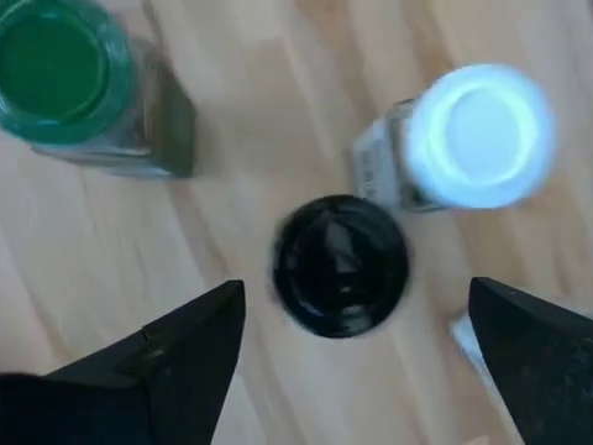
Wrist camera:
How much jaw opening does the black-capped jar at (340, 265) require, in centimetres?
4 centimetres
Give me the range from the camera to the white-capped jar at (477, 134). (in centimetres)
12 centimetres
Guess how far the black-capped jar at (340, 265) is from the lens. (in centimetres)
12 centimetres
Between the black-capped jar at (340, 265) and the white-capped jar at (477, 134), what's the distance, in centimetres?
6 centimetres
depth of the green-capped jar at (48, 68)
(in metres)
0.11 metres
